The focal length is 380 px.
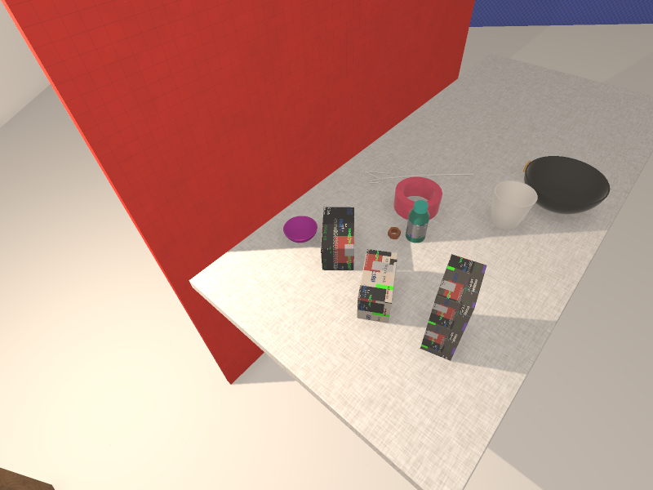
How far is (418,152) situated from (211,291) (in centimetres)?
69.1

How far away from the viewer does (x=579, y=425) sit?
1.312 m

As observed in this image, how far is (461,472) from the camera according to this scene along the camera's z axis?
1.891 feet

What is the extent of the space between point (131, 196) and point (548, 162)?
3.197 feet

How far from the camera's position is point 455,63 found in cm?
159.0

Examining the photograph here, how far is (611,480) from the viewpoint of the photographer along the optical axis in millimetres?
1204

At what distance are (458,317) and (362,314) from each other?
0.665ft

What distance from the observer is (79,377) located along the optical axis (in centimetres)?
150.2

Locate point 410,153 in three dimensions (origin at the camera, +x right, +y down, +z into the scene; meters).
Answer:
(0.243, -0.261, 1.104)

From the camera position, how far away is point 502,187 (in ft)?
2.912

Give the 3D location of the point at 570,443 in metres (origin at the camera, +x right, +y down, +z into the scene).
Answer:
(0.809, 0.660, 1.277)

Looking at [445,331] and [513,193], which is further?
[513,193]

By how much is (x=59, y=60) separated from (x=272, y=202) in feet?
2.012

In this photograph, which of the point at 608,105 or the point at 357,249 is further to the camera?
the point at 608,105

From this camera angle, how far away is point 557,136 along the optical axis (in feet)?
3.704

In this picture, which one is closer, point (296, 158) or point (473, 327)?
point (473, 327)

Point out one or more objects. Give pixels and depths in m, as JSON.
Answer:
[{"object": "cup", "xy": [513, 196], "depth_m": 0.902}, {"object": "bowl", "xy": [566, 184], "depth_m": 0.969}, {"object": "box", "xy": [453, 306], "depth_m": 0.579}]

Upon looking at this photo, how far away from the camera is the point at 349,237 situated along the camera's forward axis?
80.1 cm
